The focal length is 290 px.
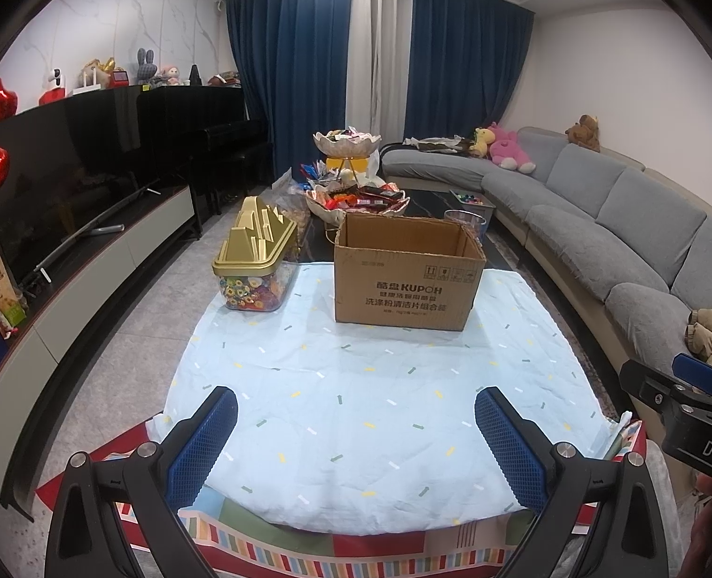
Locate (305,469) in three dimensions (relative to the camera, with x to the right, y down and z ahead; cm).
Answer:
(-6.0, 21.1, 28.9)

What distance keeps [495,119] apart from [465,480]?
3.11m

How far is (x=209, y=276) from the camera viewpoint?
137.1 cm

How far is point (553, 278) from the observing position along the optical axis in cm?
114.9

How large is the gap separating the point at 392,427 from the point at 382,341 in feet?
0.52

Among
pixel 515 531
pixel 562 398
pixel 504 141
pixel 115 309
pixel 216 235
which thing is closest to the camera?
pixel 515 531

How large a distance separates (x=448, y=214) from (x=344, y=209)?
0.25 metres

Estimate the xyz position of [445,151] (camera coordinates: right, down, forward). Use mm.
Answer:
(716, -1118, 2078)

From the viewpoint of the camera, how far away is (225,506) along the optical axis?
230 mm

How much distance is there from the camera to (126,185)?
123.7 cm

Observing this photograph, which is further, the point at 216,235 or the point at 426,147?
the point at 426,147

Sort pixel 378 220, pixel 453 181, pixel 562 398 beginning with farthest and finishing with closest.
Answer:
pixel 453 181, pixel 378 220, pixel 562 398

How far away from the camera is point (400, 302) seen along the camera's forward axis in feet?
1.53

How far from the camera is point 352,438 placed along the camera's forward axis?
327 millimetres

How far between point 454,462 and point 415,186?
2001mm

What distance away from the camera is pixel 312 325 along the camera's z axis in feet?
1.63

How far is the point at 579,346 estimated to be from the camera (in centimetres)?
98.2

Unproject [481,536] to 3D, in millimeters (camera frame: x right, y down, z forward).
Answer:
(191, 369, 283)

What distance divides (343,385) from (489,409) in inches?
12.79

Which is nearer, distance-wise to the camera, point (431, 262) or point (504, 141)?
point (431, 262)

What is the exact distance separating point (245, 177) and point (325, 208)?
1.66 m

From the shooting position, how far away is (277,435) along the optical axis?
0.33 m

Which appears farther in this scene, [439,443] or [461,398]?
[461,398]
